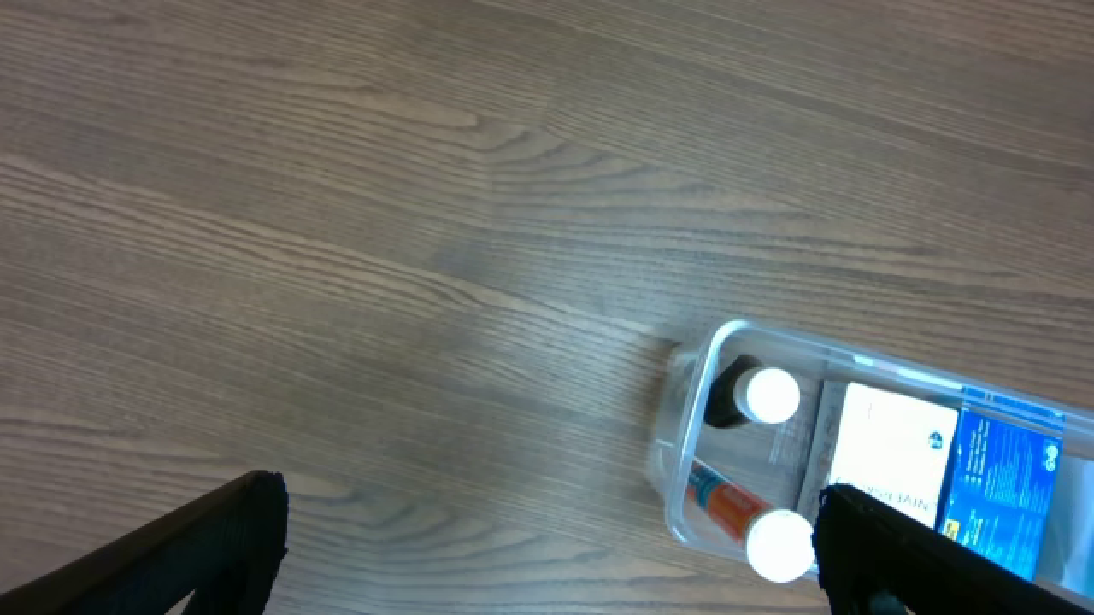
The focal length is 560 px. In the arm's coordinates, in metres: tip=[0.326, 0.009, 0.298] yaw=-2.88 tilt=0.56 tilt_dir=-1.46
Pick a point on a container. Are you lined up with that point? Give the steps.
Container: pixel (761, 453)
Going straight down, the gripper lands at: (505, 395)
Gap right in the picture ≈ 0.190 m
Gap up in the picture ≈ -0.041 m
Picture right, in the arm's axes = (cos(yaw), sin(yaw)) = (cos(-2.88), sin(-2.88)) = (-0.966, -0.259)
Picture up, in the arm's axes = (-sin(yaw), cos(yaw)) = (0.259, -0.966)
Move = gap right × picture right + gap up × picture up = 0.190 × (-0.966, -0.259) + (-0.041) × (0.259, -0.966) = (-0.194, -0.010) m
New position = tip + move = (0.326, 0.009) + (-0.194, -0.010) = (0.132, -0.001) m
Distance to move = √((-0.194)² + (-0.010)²) = 0.194 m
Lined up (within 0.02 m)? 0.194 ≥ 0.02, so no
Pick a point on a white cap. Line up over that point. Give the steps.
White cap: pixel (780, 530)
Going straight down, the gripper lands at: (505, 395)
Gap right in the picture ≈ 0.129 m
Gap up in the picture ≈ -0.055 m
Picture right, in the arm's axes = (cos(yaw), sin(yaw)) = (cos(-2.88), sin(-2.88)) = (-0.966, -0.259)
Picture up, in the arm's axes = (-sin(yaw), cos(yaw)) = (0.259, -0.966)
Move = gap right × picture right + gap up × picture up = 0.129 × (-0.966, -0.259) + (-0.055) × (0.259, -0.966) = (-0.139, 0.020) m
New position = tip + move = (0.326, 0.009) + (-0.139, 0.020) = (0.187, 0.029) m
Distance to move = √((-0.139)² + 0.020²) = 0.140 m
Lined up before the move (within 0.02 m)? 0.140 ≥ 0.02, so no
